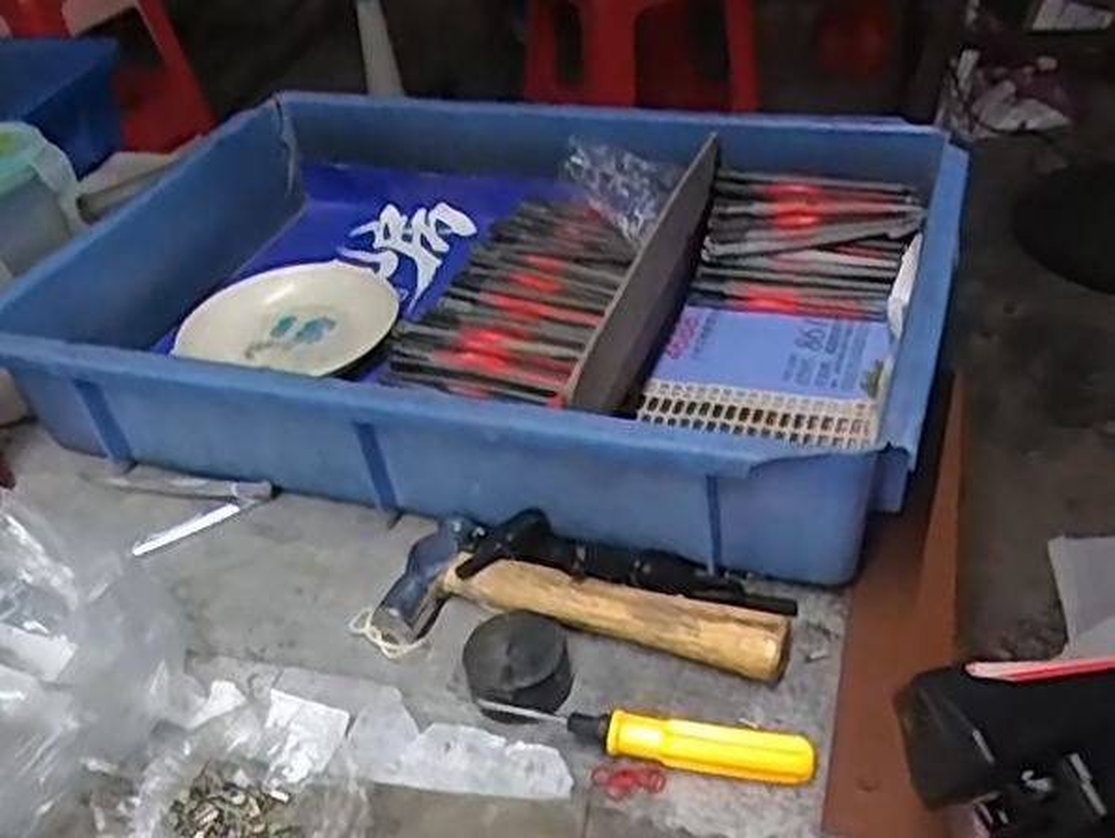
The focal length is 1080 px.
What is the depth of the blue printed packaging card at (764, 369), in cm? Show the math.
Edge pixels: (654, 369), (883, 392)
Actual size parallel to the image plane ~ 11.5 cm
Apparent size = sqrt((883 - 654)**2 + (392 - 369)**2) = 230 px
Depth = focal length * actual size / apparent size = 1080 * 11.5 / 230 = 54.0 cm
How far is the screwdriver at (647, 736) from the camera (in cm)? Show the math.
Edge pixels: (476, 702), (817, 751)
Actual size parallel to the image plane ~ 12.0 cm
Apparent size = sqrt((817 - 476)**2 + (751 - 702)**2) = 345 px
Depth = focal length * actual size / apparent size = 1080 * 12.0 / 345 = 37.6 cm
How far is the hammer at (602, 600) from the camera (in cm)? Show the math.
Edge pixels: (393, 582), (791, 623)
Actual size parallel to the image plane ~ 15.8 cm
Apparent size = sqrt((791 - 393)**2 + (623 - 582)**2) = 400 px
Depth = focal length * actual size / apparent size = 1080 * 15.8 / 400 = 42.7 cm
